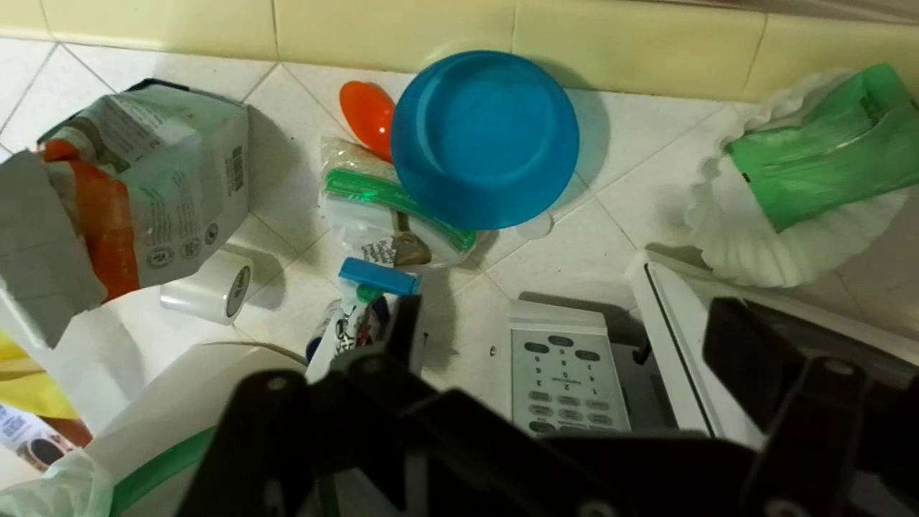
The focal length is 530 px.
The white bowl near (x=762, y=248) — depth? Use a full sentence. The distance from the camera to the white bowl near (x=762, y=248) is 15.2 inches.
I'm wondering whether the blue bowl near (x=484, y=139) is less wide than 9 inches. Yes.
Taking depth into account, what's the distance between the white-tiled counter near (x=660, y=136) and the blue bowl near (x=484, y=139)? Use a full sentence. The distance from the white-tiled counter to the blue bowl near (x=484, y=139) is 4.8 inches.
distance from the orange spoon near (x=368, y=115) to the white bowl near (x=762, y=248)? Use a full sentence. The real-world distance between the orange spoon and the white bowl near (x=762, y=248) is approximately 11.8 inches.
